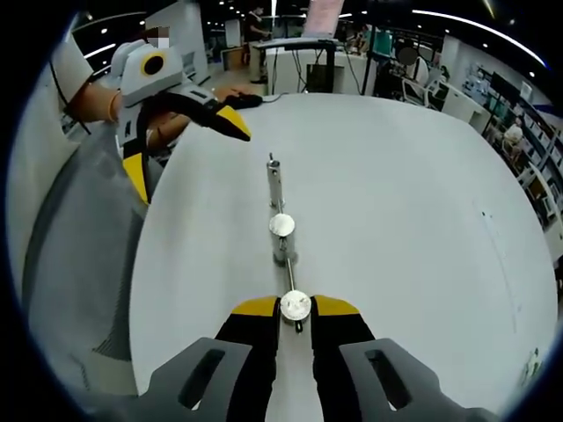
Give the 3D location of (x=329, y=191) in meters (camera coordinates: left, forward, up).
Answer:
(-0.051, 0.239, 0.031)

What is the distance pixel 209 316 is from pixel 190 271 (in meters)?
0.06

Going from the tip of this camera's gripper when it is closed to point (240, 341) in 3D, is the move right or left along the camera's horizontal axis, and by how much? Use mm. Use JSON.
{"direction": "left", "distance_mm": 24}

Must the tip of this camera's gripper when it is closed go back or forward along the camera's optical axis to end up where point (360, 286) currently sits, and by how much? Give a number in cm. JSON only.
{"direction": "forward", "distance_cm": 4.2}

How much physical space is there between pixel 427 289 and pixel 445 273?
40mm

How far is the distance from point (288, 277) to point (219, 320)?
0.08 metres

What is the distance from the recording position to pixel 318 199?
0.23 metres

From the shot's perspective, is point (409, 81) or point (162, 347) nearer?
point (162, 347)

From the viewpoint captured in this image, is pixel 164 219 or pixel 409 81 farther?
pixel 409 81

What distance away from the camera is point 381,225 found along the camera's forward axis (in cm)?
20.7

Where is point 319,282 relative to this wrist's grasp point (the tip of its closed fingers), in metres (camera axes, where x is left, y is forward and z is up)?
(-0.025, 0.047, -0.004)

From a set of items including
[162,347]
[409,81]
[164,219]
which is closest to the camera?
[162,347]

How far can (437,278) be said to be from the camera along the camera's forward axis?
16.2 centimetres

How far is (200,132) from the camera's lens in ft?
1.14

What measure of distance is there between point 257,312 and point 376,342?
58mm

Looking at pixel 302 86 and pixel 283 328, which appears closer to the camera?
pixel 283 328

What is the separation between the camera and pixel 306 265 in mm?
183

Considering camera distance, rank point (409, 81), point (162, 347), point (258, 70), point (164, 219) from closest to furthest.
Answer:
point (162, 347), point (164, 219), point (409, 81), point (258, 70)

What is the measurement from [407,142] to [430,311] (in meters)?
0.33

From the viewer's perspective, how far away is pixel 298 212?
22.0 centimetres

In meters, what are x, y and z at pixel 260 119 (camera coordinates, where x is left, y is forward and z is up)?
(0.063, 0.362, 0.208)

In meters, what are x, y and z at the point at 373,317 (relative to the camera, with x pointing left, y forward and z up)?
(-0.080, 0.148, -0.099)

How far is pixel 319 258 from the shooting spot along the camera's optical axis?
7.35 inches

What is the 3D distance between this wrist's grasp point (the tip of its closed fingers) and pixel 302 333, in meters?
0.05

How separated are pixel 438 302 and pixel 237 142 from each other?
38.9 centimetres

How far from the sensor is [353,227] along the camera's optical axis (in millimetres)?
207

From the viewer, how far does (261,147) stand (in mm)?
298
